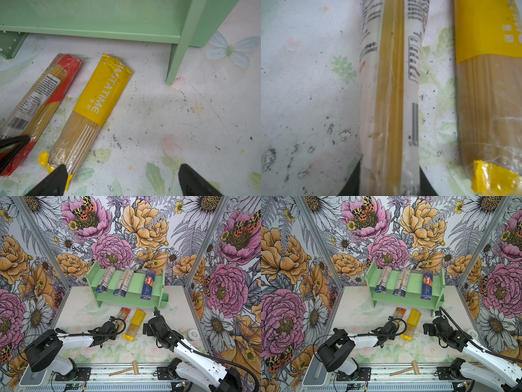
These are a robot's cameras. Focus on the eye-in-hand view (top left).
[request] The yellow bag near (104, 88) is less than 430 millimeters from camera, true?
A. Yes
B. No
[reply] A
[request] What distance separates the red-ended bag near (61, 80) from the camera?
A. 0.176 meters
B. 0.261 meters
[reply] B
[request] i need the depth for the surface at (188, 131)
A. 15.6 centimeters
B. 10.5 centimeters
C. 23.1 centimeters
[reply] C
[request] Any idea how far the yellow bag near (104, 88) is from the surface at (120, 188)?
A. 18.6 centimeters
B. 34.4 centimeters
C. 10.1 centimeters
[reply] A
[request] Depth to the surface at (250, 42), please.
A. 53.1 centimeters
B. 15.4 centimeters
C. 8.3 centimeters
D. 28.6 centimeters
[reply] D
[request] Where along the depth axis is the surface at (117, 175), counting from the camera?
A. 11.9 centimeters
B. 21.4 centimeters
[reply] B
